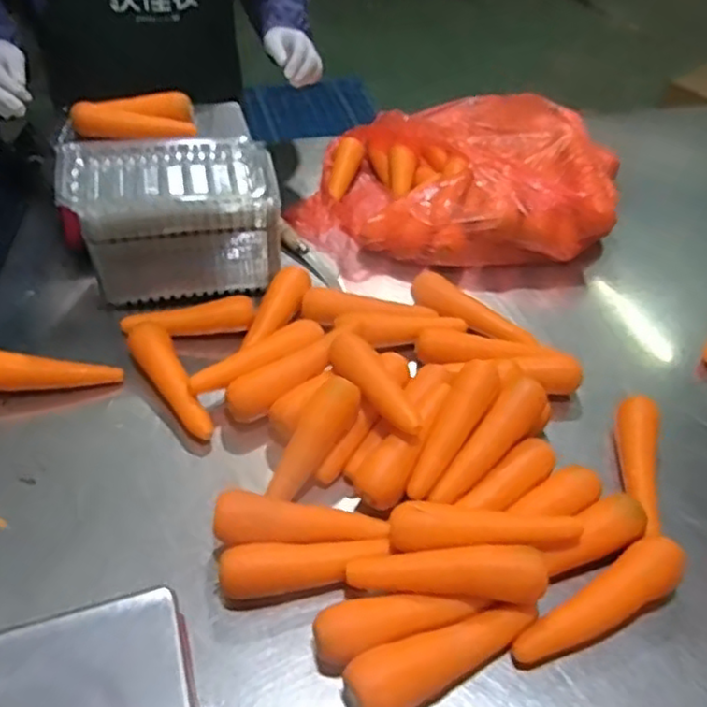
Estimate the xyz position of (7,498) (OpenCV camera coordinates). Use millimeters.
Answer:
(-359, 151, 700)

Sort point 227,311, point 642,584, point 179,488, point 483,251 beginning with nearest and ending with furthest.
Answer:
point 642,584 → point 179,488 → point 227,311 → point 483,251

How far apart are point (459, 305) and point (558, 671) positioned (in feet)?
1.508

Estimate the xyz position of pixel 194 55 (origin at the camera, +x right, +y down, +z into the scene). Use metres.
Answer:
(-0.291, -0.544, 1.231)

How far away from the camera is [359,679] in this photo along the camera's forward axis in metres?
0.540

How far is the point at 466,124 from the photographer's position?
3.727 feet

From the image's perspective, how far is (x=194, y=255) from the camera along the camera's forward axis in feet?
2.908

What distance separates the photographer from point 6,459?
0.729 m

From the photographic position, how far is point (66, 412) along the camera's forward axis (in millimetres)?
780

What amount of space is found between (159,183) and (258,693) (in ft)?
1.941

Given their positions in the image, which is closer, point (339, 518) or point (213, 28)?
point (339, 518)

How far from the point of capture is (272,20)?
3.804 ft

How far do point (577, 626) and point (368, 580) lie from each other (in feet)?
0.610

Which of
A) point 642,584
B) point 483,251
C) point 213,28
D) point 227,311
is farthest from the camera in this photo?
point 213,28

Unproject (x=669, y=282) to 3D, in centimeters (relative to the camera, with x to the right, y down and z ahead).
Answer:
(47.4, -10.6, 101.2)

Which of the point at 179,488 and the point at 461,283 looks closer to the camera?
the point at 179,488

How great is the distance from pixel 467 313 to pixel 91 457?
491mm

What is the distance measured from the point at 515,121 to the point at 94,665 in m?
0.993

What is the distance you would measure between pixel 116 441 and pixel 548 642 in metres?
0.490

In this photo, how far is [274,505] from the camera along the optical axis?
0.647 metres

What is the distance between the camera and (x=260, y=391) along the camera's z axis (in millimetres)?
774

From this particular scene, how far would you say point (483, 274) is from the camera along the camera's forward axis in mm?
1022
